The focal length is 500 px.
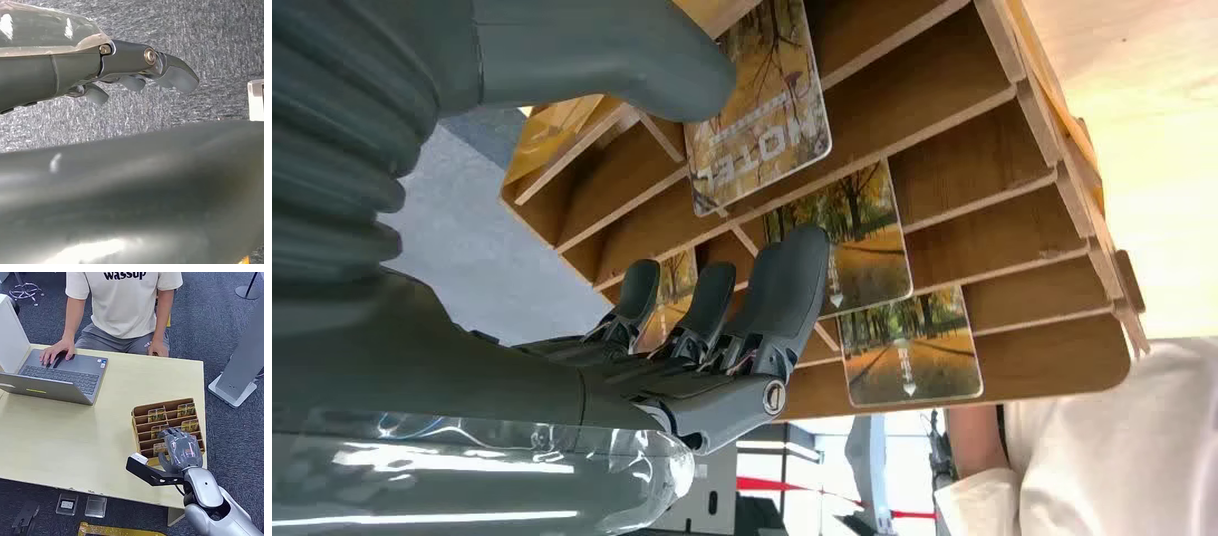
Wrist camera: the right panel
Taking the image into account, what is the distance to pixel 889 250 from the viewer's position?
160mm

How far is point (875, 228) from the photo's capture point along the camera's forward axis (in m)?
0.164

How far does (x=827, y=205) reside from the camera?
177 millimetres

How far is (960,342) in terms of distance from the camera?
0.618 feet

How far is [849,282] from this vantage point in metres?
0.170
